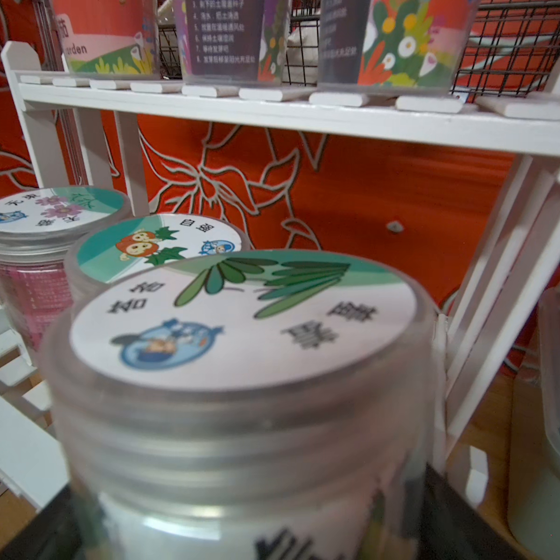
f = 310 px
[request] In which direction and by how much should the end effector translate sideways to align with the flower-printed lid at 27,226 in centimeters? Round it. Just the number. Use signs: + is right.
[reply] -12
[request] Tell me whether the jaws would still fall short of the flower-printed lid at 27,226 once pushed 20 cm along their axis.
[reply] Nope.
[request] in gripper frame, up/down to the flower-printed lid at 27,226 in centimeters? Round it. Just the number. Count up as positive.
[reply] 4
